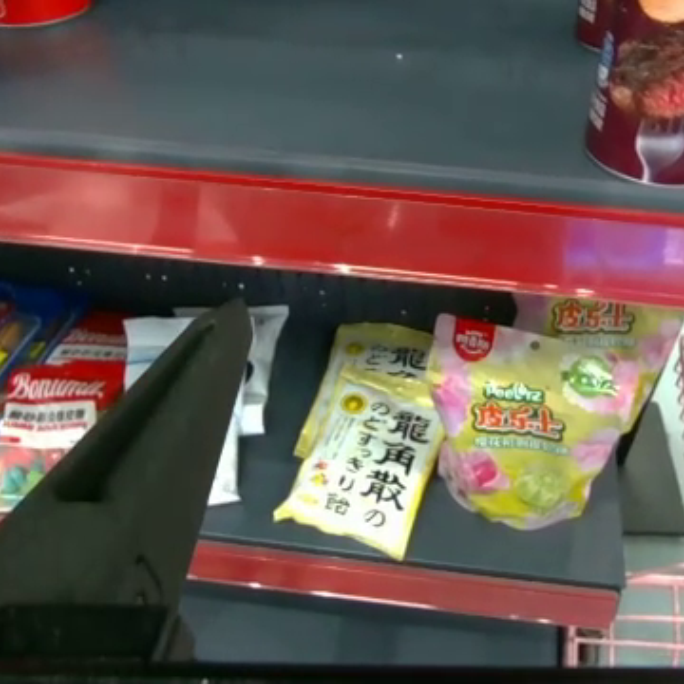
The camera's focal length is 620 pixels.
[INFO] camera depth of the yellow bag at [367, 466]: 619 mm
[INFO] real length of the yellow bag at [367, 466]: 180 mm
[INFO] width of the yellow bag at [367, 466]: 118 mm
